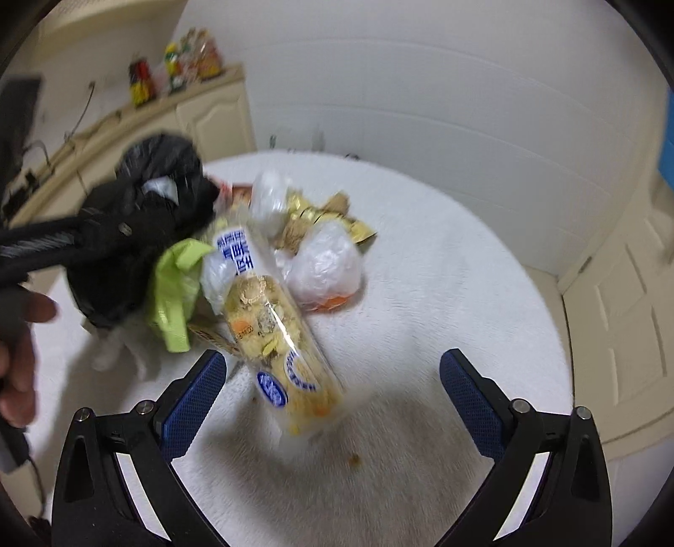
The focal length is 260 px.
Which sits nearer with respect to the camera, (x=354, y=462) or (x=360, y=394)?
(x=354, y=462)

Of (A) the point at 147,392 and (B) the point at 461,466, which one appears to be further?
(A) the point at 147,392

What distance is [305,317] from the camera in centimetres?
16.5

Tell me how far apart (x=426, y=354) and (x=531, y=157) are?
103.0 cm

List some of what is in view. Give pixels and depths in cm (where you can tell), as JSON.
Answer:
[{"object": "green plastic scrap", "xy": [177, 290], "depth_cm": 12.6}, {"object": "clear snack packet", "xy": [274, 337]}]

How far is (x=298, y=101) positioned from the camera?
87.2cm

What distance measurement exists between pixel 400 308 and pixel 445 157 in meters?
0.938

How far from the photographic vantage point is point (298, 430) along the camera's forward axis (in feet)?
0.339

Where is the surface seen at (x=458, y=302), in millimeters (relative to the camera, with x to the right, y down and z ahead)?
(90, 18, 168)

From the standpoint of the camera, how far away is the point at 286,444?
0.115 meters

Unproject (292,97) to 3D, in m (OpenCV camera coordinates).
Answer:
(-0.156, -0.723, 0.865)

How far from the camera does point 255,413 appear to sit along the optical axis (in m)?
0.126

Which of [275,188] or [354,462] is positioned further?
[275,188]

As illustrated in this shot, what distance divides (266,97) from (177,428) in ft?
3.843

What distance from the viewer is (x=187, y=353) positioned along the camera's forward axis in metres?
0.148

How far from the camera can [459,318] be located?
0.159 metres

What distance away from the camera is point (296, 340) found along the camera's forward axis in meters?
0.115

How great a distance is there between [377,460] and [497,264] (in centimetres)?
17.8
